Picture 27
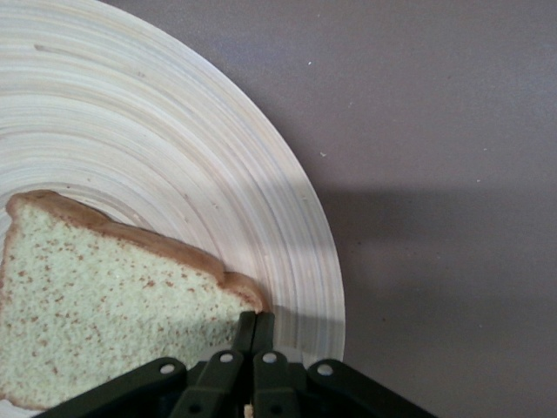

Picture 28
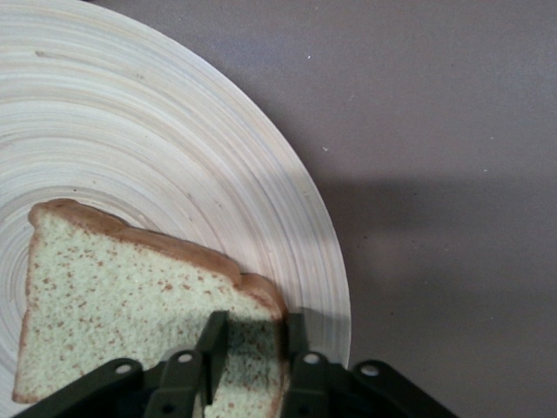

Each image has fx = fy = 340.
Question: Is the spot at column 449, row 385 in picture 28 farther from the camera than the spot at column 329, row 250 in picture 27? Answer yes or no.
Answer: Yes.

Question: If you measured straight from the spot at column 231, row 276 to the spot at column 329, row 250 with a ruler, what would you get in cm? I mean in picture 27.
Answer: Approximately 5.2 cm.

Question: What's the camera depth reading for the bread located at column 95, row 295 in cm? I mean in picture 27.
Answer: Approximately 16.4 cm.

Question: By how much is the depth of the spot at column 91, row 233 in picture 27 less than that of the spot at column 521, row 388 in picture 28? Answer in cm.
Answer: 4.3 cm.

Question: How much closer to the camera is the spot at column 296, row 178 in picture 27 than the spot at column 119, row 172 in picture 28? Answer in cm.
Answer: 2.4 cm.

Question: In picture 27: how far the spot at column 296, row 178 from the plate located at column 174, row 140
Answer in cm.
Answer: Approximately 6.0 cm.

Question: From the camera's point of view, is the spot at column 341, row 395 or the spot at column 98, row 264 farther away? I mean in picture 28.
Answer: The spot at column 98, row 264.

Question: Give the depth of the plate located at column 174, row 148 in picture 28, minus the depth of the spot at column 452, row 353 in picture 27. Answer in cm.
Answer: -4.1 cm.

